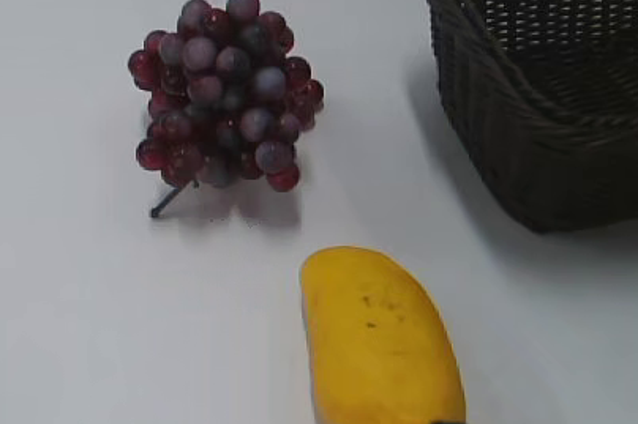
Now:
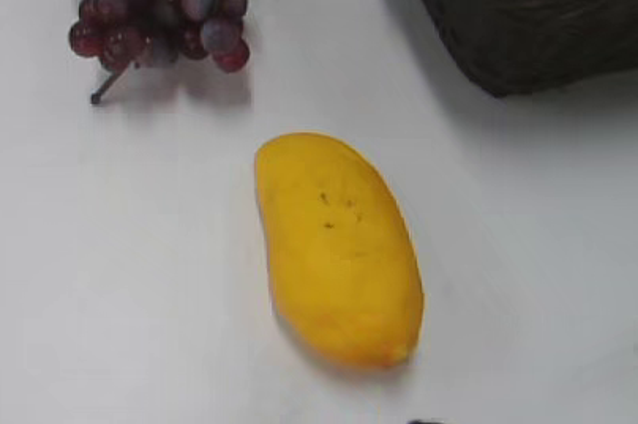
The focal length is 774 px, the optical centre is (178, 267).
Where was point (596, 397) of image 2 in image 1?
out of view
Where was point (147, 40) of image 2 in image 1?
[207, 159]
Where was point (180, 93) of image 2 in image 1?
[234, 213]
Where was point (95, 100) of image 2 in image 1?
[154, 214]
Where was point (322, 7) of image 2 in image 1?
[369, 147]
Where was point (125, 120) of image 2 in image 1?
[181, 234]
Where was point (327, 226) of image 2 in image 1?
[369, 325]
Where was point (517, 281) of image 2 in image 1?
[563, 404]
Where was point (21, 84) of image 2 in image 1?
[88, 197]
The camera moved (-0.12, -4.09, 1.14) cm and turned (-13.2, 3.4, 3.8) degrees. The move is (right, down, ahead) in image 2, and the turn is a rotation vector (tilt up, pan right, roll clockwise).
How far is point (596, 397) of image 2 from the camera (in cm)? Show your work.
In image 1: out of view, so can't triangulate
Depth by eye ≈ 35.2 cm
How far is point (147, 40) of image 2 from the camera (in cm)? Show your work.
In image 1: (207, 159)
Lens distortion: small
With the camera's turn undone = (207, 159) rotated by (13.2, -3.4, -3.8) degrees = (147, -32)
Disparity in y = -32 - 40 = -72 px
Pixels from centre = -32 - 267 = -299 px
Depth = (focal length * move down - pixels from centre * move ahead) / disparity = (774 * (-4.09) - (-299) * 1.14) / (-72) = (-3165.66 - (-340.86)) / (-72) = -2824.8 / (-72) = 39.2 cm
